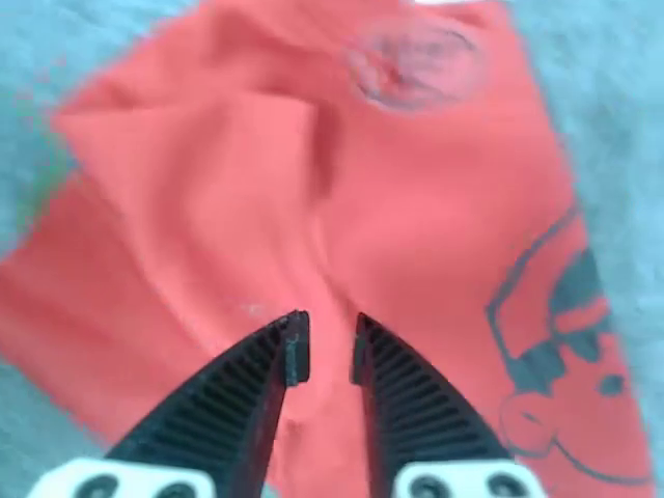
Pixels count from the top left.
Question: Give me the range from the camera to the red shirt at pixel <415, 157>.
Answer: Close to 15.8cm.

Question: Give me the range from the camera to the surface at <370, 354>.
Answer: Close to 11.5cm.

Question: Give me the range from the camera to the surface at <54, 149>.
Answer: Close to 15.2cm.

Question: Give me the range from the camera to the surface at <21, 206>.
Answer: Close to 15.7cm.

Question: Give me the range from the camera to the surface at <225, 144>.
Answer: Close to 15.4cm.

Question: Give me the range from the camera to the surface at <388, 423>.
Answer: Close to 9.0cm.

